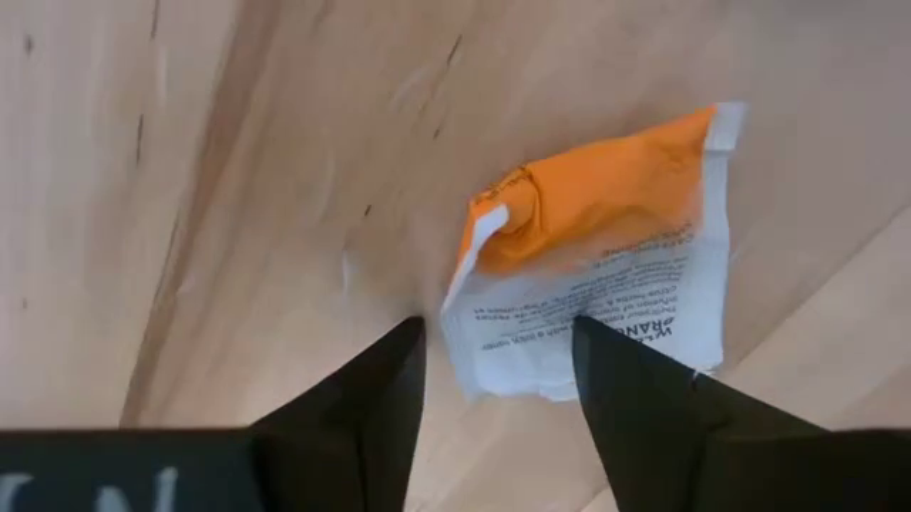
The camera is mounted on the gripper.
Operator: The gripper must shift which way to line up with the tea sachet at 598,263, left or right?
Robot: Right
